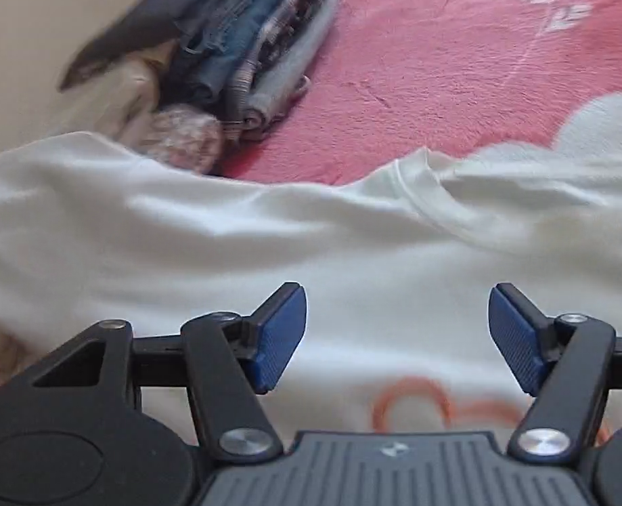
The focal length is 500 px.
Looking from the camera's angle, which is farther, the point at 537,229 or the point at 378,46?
the point at 378,46

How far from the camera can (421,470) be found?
56 millimetres

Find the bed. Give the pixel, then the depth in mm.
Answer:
(454,42), 429 mm

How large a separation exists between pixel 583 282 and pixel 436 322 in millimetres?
78

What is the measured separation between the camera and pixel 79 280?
0.32m

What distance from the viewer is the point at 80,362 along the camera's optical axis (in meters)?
0.09

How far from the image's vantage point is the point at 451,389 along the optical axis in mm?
222

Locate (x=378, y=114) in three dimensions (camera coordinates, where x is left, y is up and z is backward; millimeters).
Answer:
(-56, 117, -413)

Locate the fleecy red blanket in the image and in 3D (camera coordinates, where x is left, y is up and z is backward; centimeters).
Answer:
(522, 28), at (-18.6, 20.0, -39.1)

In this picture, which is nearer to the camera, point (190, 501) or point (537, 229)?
point (190, 501)

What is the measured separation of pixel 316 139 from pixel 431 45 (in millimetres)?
151

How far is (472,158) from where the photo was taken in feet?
1.05

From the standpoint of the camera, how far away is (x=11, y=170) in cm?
36.0

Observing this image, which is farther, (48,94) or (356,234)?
(48,94)

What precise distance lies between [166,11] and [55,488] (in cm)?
40.2

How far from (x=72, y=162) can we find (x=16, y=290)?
102 mm

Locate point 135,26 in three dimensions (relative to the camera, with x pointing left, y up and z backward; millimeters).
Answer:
(156, 184, -379)

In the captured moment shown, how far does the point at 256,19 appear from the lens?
1.424 feet

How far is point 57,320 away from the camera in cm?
31.6
